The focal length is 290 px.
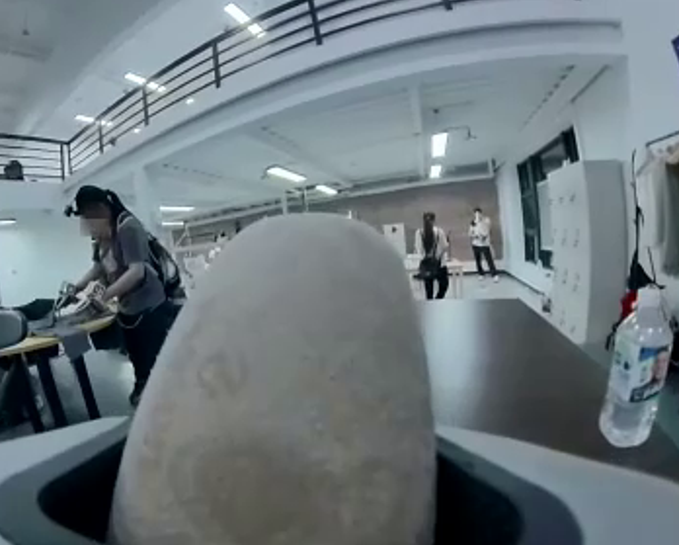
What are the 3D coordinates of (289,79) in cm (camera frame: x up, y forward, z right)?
(185.3, 250.6, -40.3)

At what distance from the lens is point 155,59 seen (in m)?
4.668

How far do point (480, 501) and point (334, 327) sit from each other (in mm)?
83

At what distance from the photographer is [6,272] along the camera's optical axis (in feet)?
10.860

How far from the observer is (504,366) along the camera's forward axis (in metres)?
0.650

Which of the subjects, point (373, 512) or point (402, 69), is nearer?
point (373, 512)

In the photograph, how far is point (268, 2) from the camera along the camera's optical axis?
2.745 m

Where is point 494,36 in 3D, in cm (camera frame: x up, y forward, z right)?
(192.7, 204.2, 139.2)

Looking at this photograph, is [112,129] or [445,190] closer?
[112,129]

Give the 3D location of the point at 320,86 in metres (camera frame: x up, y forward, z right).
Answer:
(1.702, 2.470, -0.109)

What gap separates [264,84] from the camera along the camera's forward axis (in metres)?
2.510

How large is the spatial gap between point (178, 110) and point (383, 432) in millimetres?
3813

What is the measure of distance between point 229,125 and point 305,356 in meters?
3.303

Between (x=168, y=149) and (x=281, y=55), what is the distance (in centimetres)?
172.2

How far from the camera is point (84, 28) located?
9.579ft

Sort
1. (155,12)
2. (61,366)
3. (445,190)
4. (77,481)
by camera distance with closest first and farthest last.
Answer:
(77,481) < (61,366) < (155,12) < (445,190)

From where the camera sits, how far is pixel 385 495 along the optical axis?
81 millimetres

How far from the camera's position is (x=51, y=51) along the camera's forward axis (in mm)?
3084

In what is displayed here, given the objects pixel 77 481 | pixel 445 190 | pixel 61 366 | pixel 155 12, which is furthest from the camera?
pixel 445 190

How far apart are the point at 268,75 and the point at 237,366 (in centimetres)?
314.9

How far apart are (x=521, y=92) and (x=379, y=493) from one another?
15.129 ft

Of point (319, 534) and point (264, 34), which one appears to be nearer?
point (319, 534)

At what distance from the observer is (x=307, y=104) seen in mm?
2612
